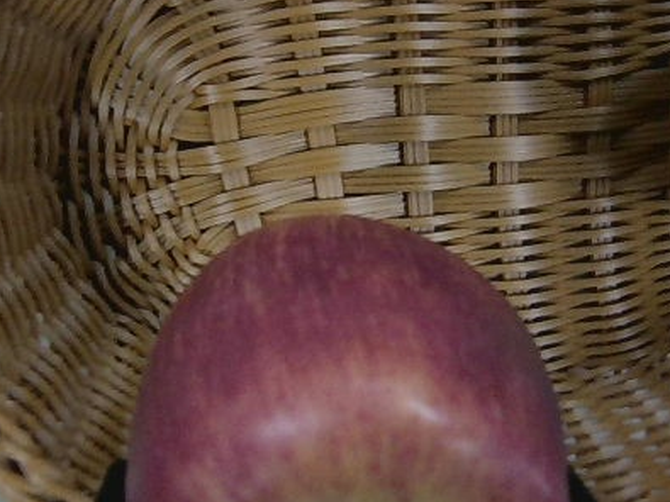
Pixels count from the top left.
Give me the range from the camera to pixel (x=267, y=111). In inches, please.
Close to 10.0 in.
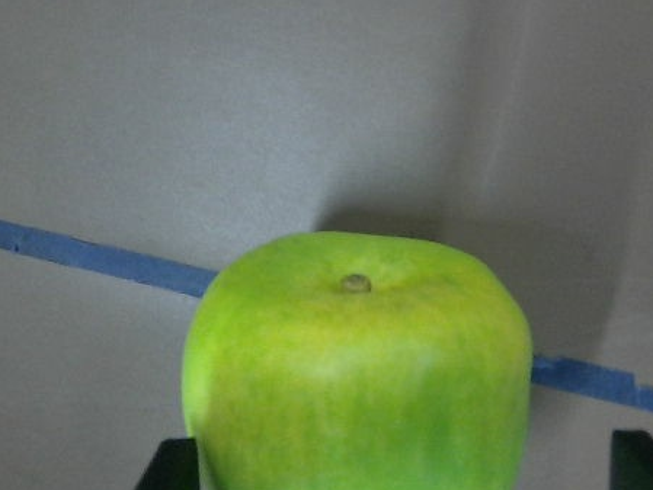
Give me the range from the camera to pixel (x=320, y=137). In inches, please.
Close to 7.4 in.
